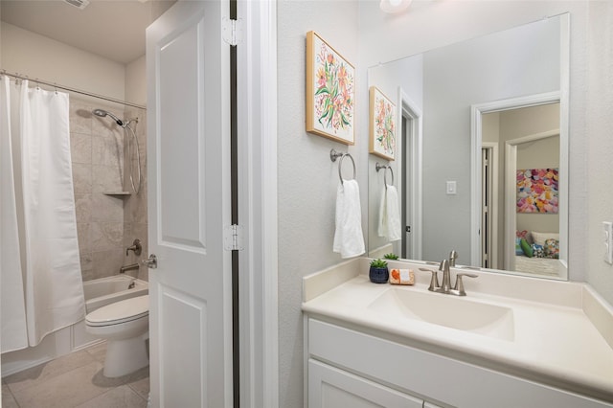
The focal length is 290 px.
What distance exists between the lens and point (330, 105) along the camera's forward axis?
1.29 meters

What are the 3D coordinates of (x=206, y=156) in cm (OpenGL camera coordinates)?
(-40, 19, -113)

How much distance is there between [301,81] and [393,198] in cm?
78

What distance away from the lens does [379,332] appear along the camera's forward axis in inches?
38.5

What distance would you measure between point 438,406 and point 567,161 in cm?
102

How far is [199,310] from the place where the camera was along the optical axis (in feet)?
3.89

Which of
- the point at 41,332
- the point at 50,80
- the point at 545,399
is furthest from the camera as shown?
the point at 50,80

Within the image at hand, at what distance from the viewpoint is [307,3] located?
47.8 inches

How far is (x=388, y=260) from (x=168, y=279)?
3.63 ft

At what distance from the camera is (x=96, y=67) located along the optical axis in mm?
2766

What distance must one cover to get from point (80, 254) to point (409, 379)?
9.81ft

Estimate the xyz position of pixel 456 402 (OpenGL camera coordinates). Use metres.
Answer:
(0.44, -0.59, -0.84)

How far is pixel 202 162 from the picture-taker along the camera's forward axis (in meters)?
1.15

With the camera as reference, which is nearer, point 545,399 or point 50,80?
point 545,399

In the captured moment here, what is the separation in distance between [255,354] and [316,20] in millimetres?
1392

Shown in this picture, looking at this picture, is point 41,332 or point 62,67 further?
point 62,67

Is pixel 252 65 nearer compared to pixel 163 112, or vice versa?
pixel 252 65

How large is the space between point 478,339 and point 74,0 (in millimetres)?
3010

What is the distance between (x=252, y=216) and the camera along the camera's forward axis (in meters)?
1.02

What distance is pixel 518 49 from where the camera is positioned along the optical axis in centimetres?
122

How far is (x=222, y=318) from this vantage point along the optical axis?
109 centimetres

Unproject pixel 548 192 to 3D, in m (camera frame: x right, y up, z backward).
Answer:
(0.97, 0.05, -1.15)

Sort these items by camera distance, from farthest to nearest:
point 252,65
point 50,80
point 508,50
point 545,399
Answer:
point 50,80 > point 508,50 > point 252,65 > point 545,399
